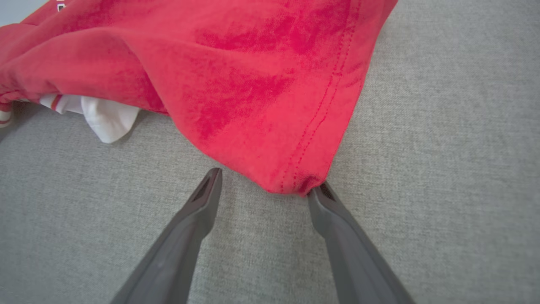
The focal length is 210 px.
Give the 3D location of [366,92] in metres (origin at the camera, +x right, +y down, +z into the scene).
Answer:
(0.055, -0.043, 0.116)

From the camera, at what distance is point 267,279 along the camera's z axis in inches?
3.67

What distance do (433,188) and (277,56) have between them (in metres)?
0.11

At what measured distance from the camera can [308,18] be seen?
0.379 feet

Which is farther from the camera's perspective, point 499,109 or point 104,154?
point 104,154

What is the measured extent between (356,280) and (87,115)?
156 mm

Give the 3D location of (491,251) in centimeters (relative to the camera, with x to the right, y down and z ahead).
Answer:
(9.1, 3.5, 7.9)

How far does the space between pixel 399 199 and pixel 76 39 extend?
188mm

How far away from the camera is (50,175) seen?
5.52 inches

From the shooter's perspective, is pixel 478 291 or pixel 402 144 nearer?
pixel 478 291

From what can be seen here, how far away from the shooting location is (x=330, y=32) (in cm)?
11.5

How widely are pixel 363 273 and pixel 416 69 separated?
0.12 m

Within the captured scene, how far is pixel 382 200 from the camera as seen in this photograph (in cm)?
9.5

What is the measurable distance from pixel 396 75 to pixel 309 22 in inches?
2.33

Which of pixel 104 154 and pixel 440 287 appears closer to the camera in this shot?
pixel 440 287

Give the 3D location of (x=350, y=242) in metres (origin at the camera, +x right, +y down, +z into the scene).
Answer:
(0.027, 0.025, 0.069)

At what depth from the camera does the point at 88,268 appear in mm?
114

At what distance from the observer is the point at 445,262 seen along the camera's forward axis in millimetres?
81

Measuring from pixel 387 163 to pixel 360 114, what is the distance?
3.0 cm

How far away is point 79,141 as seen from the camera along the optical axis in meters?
0.14

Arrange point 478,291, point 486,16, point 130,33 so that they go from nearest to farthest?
point 478,291 < point 130,33 < point 486,16

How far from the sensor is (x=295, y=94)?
0.12m

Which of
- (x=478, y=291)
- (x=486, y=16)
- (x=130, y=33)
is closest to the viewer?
(x=478, y=291)
